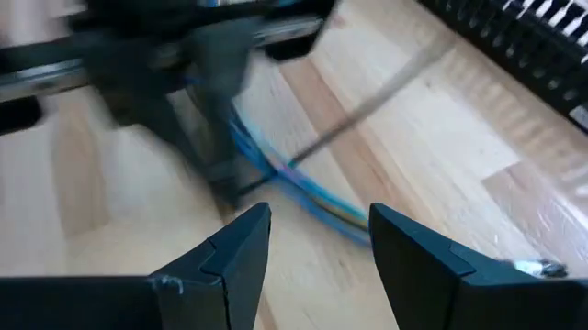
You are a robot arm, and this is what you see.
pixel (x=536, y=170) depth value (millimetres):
224
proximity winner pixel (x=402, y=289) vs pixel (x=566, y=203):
pixel (x=402, y=289)
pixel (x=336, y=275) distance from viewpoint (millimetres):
183
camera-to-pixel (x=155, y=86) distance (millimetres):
119
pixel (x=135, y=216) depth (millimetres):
191
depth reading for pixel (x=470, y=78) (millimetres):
261
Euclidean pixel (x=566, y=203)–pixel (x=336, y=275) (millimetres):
177
